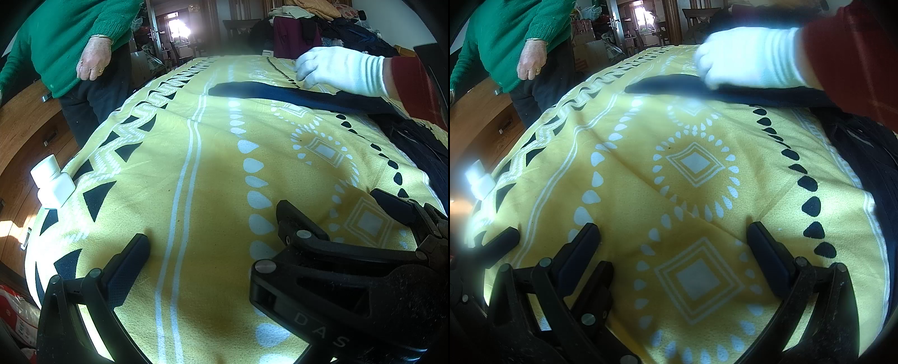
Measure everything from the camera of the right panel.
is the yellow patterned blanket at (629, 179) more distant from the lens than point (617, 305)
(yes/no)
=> Yes
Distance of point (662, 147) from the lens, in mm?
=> 156 mm
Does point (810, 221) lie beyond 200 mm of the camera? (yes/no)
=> No
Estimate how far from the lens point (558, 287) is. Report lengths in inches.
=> 1.9 in
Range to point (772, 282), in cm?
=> 6.1 cm
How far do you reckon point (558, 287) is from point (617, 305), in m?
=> 0.035 m
